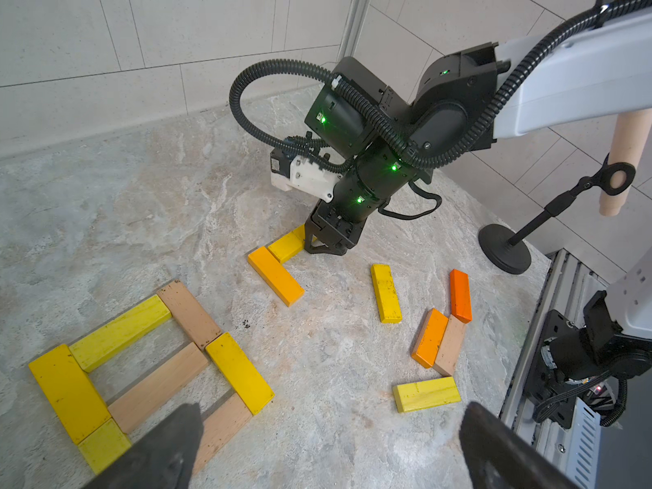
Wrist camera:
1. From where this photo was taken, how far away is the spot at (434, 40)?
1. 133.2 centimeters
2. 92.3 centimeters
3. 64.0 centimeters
3
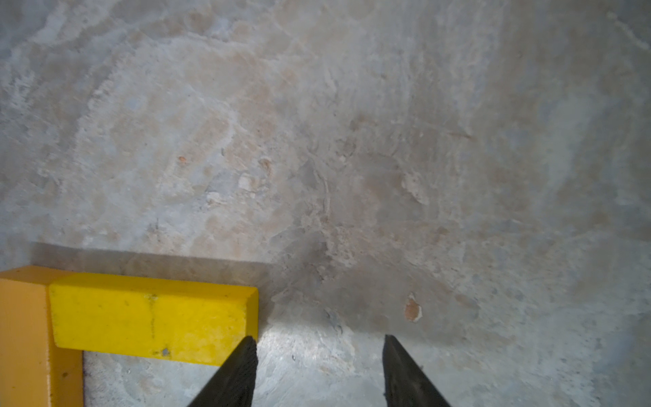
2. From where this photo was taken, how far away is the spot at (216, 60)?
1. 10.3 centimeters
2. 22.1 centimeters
1
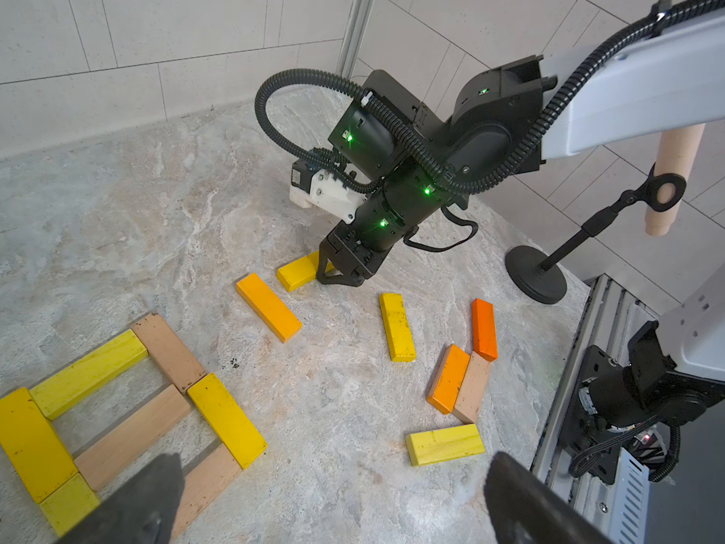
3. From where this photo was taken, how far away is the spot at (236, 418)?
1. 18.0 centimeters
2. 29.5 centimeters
2
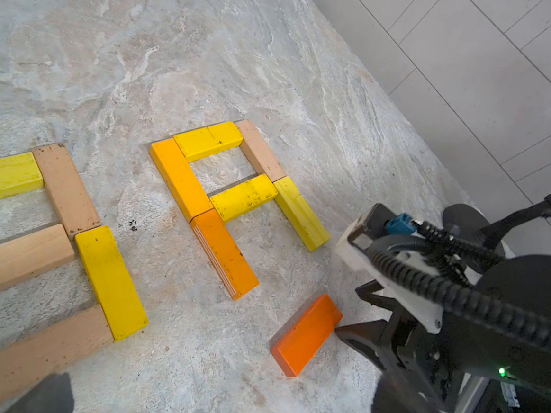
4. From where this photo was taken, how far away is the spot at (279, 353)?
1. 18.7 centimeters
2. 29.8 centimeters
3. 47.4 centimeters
2
